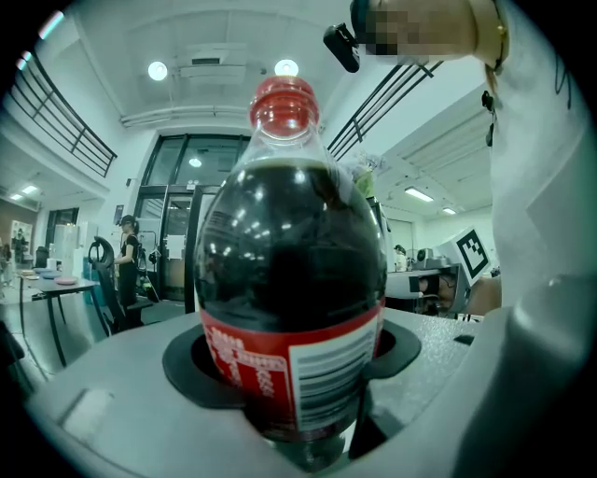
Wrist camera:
(1) Work out how far the bottle at <294, 281> is from the camera's viewpoint. Measure in inches. Reply in plain English.
Solution: 1.8 inches or so.
(2) Work out how far point <398, 182> is from the camera's viewpoint. Measure in inches. Reply in plain English.
Solution: 105.8 inches or so.
(3) Work out how far point <257, 194> is from the camera's viewpoint. Measure in inches. Reply in plain English.
Solution: 2.1 inches or so.
(4) Work out how far point <257, 313> is from the camera's viewpoint. Measure in inches. Reply in plain English.
Solution: 1.8 inches or so.
